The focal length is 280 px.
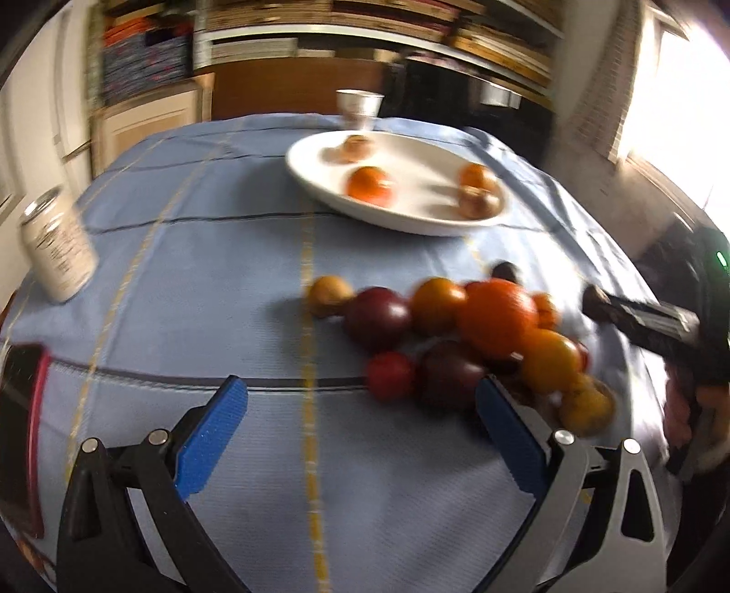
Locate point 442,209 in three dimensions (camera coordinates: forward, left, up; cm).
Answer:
(29.2, -9.1, 10.2)

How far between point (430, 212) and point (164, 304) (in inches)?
10.29

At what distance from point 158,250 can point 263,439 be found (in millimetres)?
192

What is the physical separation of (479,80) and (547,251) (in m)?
1.263

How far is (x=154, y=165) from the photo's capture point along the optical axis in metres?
0.312

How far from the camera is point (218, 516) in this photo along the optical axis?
9.1 centimetres

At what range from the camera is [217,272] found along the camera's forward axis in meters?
0.194

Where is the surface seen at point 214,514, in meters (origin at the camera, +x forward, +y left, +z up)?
(0.091, 0.070, -0.102)

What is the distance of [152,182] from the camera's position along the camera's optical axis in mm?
280

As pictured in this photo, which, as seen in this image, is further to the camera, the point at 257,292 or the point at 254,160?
the point at 254,160

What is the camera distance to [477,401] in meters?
0.106

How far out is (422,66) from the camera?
35.67 inches

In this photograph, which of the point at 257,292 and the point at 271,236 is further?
the point at 271,236

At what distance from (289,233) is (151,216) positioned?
167 mm

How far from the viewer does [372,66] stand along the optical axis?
950mm

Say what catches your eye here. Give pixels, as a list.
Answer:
- phone (20, 433)
- drink can (57, 251)

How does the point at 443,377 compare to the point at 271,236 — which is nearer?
the point at 443,377

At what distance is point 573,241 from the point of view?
30.3 centimetres
